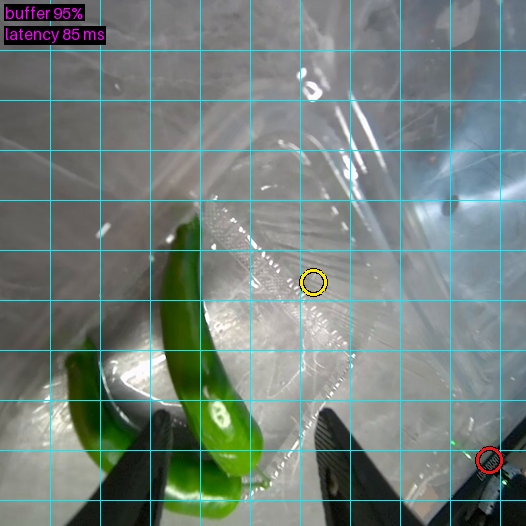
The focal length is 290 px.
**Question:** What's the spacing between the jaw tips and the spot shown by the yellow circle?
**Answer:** 7.6 centimeters

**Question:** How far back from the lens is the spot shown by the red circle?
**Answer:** 31.7 centimeters

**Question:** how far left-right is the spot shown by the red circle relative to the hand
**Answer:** 26.3 centimeters to the right

